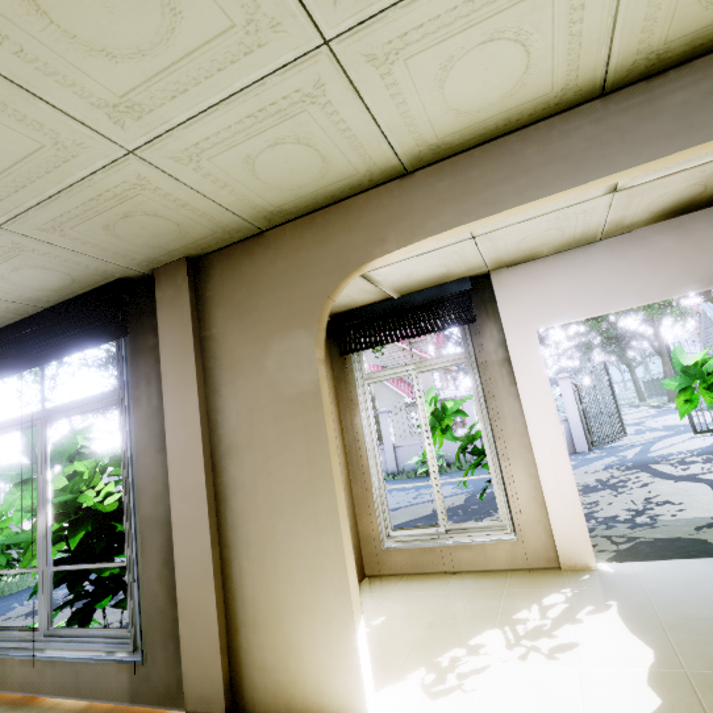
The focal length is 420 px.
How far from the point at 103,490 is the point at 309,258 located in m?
3.39

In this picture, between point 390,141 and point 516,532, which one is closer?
point 390,141

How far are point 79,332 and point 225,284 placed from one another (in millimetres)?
1277

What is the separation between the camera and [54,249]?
258 cm

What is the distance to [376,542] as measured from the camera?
4.39m

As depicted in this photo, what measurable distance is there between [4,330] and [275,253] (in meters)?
2.64

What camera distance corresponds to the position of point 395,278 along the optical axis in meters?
3.87

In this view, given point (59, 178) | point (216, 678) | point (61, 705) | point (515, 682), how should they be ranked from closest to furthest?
1. point (59, 178)
2. point (515, 682)
3. point (216, 678)
4. point (61, 705)

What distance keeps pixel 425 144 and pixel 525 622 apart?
310 cm

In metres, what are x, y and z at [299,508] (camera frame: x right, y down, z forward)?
(-0.32, 0.85, 2.42)

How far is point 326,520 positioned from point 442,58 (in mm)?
2255

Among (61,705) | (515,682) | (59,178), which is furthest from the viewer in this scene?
(61,705)

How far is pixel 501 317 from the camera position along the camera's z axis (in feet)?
13.2

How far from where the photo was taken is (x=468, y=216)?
2166 millimetres

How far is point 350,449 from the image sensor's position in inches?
182

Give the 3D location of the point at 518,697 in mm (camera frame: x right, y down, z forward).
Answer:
(827, 1725, 2157)

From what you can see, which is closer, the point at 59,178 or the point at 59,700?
the point at 59,178

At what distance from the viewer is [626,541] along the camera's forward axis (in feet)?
13.2

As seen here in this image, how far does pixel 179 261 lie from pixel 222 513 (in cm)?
169

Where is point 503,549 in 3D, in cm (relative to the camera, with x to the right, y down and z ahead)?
(135, 176, 388)

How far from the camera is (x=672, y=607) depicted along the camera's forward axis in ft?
8.89

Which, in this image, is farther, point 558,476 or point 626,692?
point 558,476

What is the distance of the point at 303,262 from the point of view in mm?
2575
